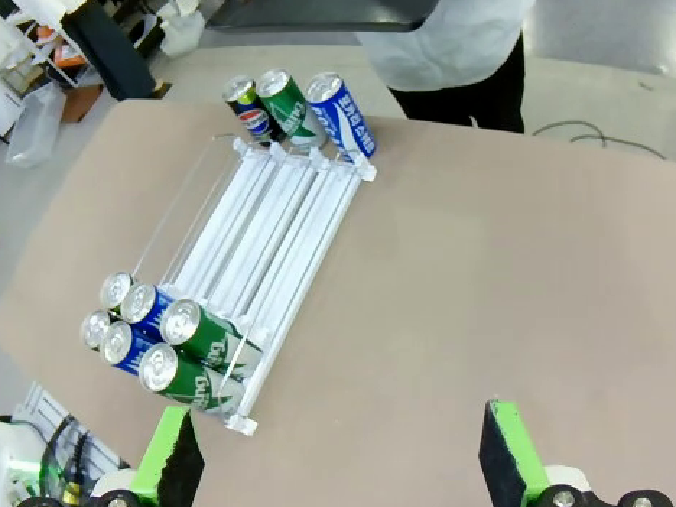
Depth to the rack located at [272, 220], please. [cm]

about 72.8 centimeters

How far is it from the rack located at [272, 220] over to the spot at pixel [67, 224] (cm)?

about 50.9 centimeters

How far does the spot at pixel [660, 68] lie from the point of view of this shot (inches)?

about 62.1 inches

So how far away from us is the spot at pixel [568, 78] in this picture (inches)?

about 67.7 inches

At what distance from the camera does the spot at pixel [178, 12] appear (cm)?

about 285.3 centimeters

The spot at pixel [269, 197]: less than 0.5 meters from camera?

no

